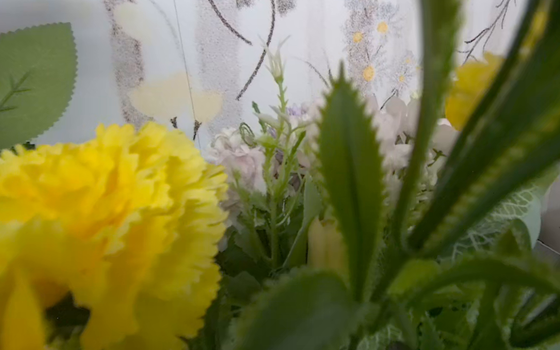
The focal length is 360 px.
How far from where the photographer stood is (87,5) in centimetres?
36.3

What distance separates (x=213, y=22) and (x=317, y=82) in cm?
14.1

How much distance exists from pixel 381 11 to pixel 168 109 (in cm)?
29.0

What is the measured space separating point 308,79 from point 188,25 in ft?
0.485

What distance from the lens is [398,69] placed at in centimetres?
49.6

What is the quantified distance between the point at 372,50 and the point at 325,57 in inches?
2.84

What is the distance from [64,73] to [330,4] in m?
0.318

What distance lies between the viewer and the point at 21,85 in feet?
0.679

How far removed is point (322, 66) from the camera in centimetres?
45.8

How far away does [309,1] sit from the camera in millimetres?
424

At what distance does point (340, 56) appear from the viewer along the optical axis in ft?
1.512

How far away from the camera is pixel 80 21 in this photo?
1.200 ft

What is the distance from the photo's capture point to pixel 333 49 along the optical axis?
0.455 metres

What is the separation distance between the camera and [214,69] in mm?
419

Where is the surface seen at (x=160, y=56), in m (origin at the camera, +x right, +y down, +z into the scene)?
(-0.116, -0.115, 0.397)

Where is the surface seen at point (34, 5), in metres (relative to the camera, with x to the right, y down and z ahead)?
(-0.203, -0.137, 0.352)

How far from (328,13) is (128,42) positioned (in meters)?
0.222

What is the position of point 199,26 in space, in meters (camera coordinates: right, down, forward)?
(-0.080, -0.147, 0.398)
